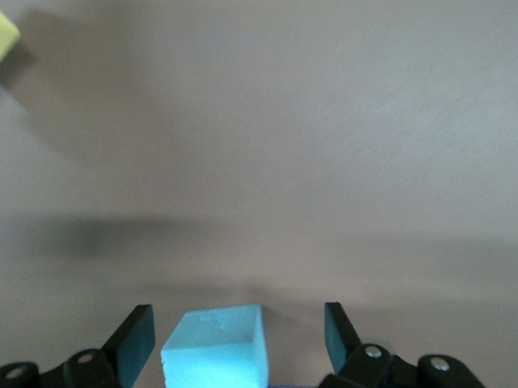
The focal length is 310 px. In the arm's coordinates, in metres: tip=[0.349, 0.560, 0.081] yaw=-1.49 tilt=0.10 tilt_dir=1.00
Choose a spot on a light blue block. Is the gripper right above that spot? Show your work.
Light blue block: pixel (214, 352)
Spot straight below the gripper: (254, 263)
Gap right in the picture ≈ -0.021 m
Gap up in the picture ≈ -0.041 m
Picture right, in the arm's axes = (cos(yaw), sin(yaw)) = (cos(-1.49), sin(-1.49)) = (0.081, -0.997)
Picture up, in the arm's axes = (-sin(yaw), cos(yaw)) = (0.997, 0.081)
Move = gap right · picture right + gap up · picture up = -0.021 · (0.081, -0.997) + (-0.041) · (0.997, 0.081) = (-0.043, 0.018) m
Target = tip + move = (0.349, 0.560) + (-0.043, 0.018) = (0.306, 0.578) m
Length of the move = √((-0.043)² + 0.018²) = 0.047 m
Lined up (within 0.02 m)? 0.047 ≥ 0.02, so no
